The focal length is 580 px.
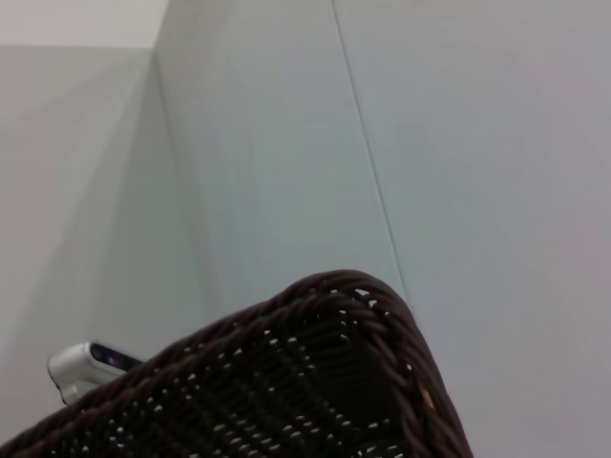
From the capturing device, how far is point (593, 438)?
0.48 m

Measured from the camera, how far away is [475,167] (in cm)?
56.3

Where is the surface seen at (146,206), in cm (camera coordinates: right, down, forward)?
(-35.8, -5.1, 125.4)

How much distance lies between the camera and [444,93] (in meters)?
0.59

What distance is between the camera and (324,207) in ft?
2.57

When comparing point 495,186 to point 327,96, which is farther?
point 327,96

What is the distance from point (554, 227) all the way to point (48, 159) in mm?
1012

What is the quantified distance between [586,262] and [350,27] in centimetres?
41.8

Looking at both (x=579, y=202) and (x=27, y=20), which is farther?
(x=27, y=20)

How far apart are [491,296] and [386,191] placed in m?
0.18

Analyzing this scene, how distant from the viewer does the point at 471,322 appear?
1.922 ft

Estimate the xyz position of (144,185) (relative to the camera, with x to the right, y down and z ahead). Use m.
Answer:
(-0.366, -0.098, 1.269)

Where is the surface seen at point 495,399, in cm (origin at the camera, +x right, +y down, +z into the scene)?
(18.0, 16.7, 57.4)

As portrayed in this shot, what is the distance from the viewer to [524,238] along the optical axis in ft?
1.72

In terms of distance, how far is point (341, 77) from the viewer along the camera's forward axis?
2.448 feet

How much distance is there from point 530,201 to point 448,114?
13.0cm

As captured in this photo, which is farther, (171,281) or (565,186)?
(171,281)

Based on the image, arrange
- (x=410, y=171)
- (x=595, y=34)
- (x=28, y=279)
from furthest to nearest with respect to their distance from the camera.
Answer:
(x=28, y=279) → (x=410, y=171) → (x=595, y=34)

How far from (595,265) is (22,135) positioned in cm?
108.7

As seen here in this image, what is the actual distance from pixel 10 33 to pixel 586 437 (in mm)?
1317

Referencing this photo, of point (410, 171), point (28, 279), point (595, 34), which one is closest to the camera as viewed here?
point (595, 34)

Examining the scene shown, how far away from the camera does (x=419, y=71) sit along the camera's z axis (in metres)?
0.63

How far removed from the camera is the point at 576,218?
0.48 metres
